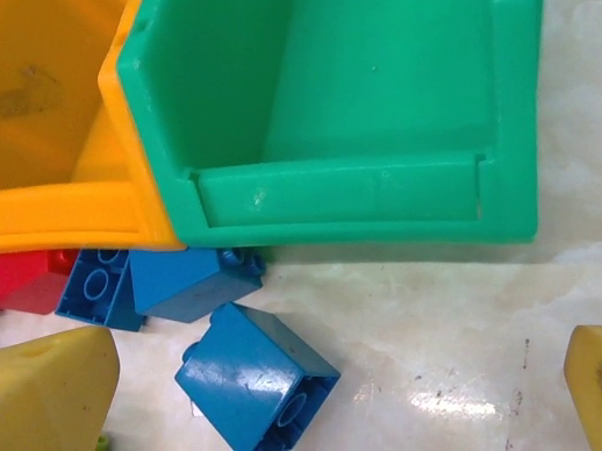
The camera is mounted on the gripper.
### If a spotlight crossed the photo starting at the right edge, would it light the blue brick at column 178, row 285 after or before lighting the centre?
a: before
b: after
b

### Would the yellow bin at column 58, row 174 have to move leftward in the picture to reach its centre?
a: yes
b: no
b

### Scanning the image from right to left, would you reach the blue brick at column 178, row 285 before or after the gripper?
a: after
b: before
a

### Which side, left or right, should the arm veer to deliberately nudge the yellow bin at column 58, row 174?
a: right
b: left
b

